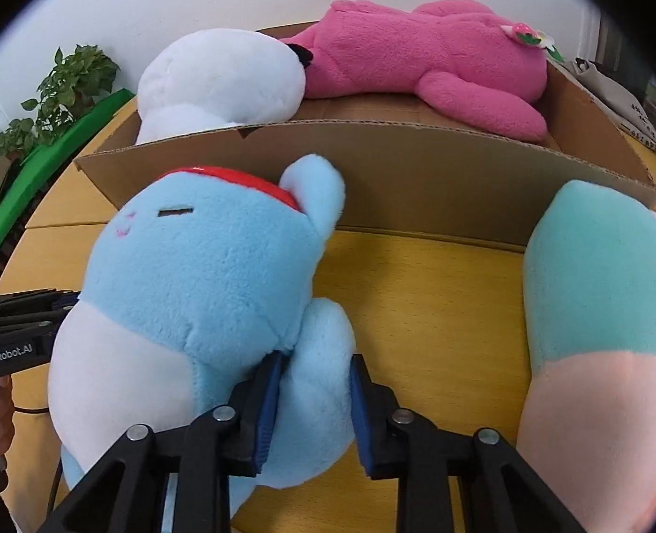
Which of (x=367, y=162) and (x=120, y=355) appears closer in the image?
(x=120, y=355)

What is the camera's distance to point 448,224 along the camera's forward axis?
0.166 m

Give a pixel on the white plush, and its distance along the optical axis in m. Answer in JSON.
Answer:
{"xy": [218, 77], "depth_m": 0.170}

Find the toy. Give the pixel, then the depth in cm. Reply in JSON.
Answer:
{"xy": [199, 278], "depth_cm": 9.0}

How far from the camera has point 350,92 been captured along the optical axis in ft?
0.912

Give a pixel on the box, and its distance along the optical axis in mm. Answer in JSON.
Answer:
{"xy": [406, 170], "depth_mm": 137}

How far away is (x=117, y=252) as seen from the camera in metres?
0.088

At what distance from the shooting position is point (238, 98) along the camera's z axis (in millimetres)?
186

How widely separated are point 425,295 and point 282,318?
0.091 metres

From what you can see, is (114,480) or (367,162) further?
(367,162)

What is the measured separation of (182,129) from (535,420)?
26.6cm

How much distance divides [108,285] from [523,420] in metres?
0.181

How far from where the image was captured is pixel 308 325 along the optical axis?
0.117 m

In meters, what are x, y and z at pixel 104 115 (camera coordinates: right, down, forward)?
(-0.880, -0.630, 0.779)

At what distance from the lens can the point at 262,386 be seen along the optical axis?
0.289 feet

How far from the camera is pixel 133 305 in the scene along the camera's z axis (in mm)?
82

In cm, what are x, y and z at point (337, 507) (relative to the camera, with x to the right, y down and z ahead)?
(0.6, 11.5, 10.3)

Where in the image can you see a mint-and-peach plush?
(602, 334)

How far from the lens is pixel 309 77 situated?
26.4cm

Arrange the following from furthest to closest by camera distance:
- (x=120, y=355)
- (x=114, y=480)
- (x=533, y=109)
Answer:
(x=533, y=109) → (x=120, y=355) → (x=114, y=480)

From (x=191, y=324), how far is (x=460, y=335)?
133 millimetres
